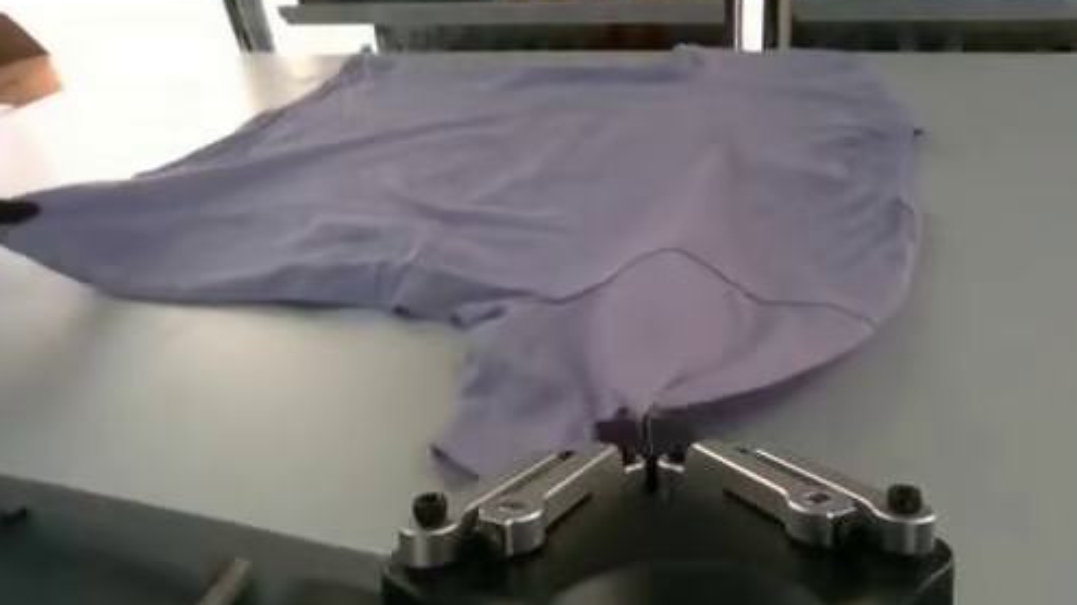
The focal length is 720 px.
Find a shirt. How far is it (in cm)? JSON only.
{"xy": [573, 192], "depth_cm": 48.6}
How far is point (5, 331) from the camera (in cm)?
40.8
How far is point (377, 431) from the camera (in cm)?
31.7
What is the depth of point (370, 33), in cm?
164.3
